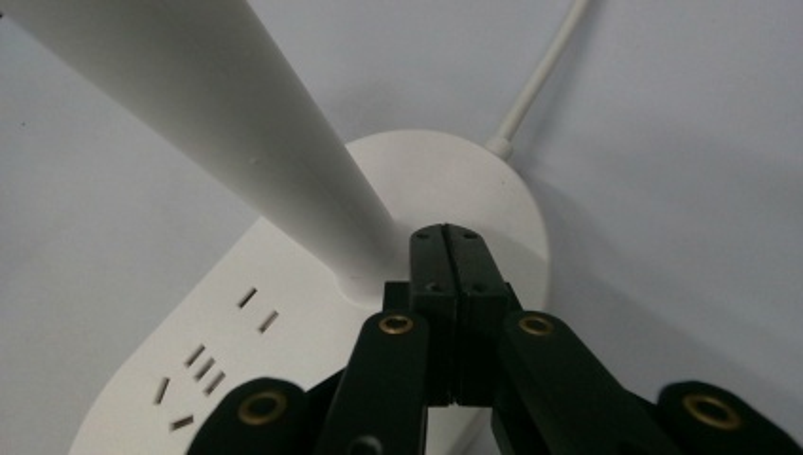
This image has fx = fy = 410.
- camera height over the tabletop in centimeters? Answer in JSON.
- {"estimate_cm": 14.4}
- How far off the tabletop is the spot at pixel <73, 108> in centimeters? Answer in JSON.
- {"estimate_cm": 0.0}
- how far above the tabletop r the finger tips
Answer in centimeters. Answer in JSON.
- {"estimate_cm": 4.2}
